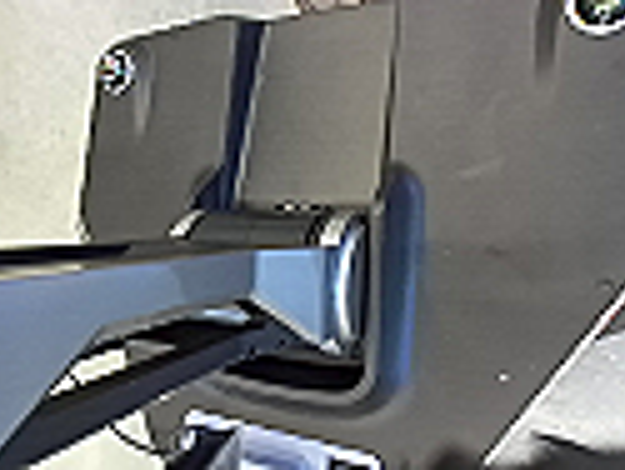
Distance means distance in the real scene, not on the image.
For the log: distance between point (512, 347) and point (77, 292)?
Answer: 0.321 meters
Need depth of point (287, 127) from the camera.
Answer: 0.529 meters
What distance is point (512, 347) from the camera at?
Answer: 0.361 meters
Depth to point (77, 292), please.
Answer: 0.170 meters
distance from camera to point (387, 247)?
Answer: 0.388 meters
